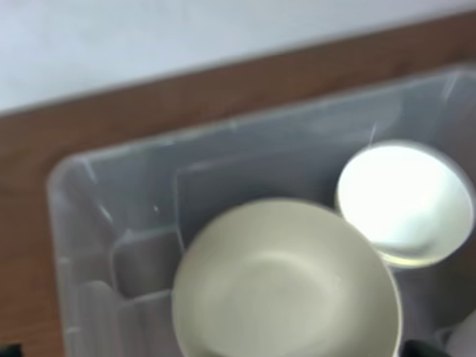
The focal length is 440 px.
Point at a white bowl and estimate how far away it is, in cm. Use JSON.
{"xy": [402, 199], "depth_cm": 40.1}
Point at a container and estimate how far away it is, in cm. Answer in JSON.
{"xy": [91, 238], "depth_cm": 37.9}
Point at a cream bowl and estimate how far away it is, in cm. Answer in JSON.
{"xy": [286, 303], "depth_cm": 36.7}
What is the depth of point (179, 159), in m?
0.367
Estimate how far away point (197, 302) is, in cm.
33.7
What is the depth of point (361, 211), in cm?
39.5
